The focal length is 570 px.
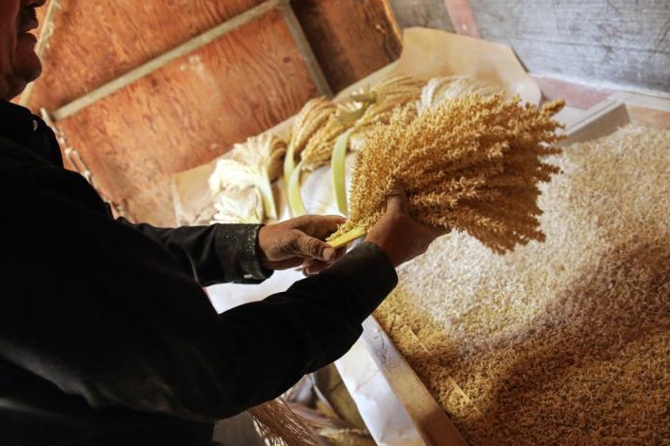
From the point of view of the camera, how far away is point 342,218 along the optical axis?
63.5 inches

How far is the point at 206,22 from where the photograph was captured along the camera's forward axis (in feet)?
14.3

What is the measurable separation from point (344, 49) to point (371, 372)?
3.52 meters

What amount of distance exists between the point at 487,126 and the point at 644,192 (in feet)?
2.49

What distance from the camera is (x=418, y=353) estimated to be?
1727 millimetres

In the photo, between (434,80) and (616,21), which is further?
(434,80)

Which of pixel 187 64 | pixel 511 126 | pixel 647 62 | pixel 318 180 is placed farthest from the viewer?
pixel 187 64

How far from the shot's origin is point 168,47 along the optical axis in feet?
14.2

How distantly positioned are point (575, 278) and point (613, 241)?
0.18 meters

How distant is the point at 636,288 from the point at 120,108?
3.94m

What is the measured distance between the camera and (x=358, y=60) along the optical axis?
15.9 feet

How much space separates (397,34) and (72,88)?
2589 millimetres

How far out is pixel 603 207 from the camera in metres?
1.87

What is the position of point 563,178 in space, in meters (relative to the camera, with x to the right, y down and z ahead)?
(0.88, -0.17, 2.14)

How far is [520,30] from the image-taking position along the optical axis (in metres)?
2.89

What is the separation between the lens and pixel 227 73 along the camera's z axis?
4.53m

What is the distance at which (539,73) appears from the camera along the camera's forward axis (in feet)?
9.63

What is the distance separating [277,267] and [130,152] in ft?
11.0

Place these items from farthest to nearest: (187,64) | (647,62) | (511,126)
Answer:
(187,64) → (647,62) → (511,126)

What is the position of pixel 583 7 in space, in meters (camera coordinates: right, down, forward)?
(1.03, -0.89, 2.28)

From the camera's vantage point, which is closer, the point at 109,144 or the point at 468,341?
the point at 468,341

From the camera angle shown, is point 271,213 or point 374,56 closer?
point 271,213

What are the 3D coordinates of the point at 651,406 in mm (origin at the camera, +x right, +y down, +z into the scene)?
(683, 396, 1216)
